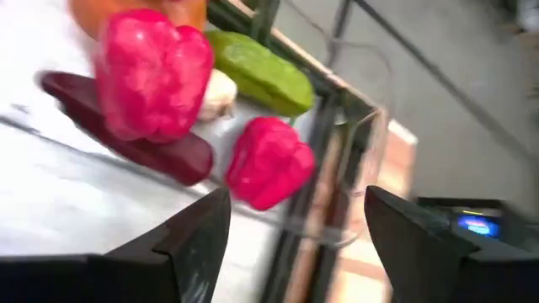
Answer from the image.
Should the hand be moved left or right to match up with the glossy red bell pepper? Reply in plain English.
Pretty sure it's left.

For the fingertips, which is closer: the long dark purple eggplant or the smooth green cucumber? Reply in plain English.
I'd say the long dark purple eggplant.

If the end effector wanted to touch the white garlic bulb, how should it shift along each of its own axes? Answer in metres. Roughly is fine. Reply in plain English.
0.05 meters to the left, 0.03 meters up and 0.12 meters forward from the fingertips.

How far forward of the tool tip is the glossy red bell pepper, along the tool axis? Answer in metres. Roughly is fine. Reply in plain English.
I'd say 0.12 meters.

